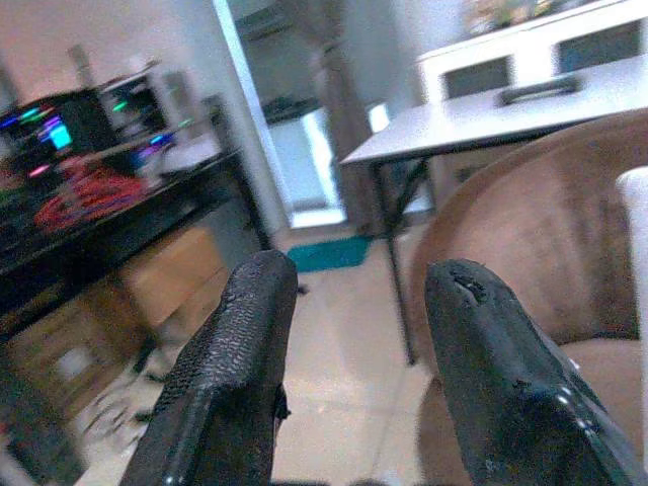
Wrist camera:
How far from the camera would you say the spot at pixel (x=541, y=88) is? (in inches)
41.2
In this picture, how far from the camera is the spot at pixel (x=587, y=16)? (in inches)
49.3
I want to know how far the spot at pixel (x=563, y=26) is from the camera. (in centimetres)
128.2
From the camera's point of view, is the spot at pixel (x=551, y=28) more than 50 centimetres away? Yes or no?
yes
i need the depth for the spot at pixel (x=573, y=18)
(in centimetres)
126.6
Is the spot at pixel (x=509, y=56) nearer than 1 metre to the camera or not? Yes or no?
no
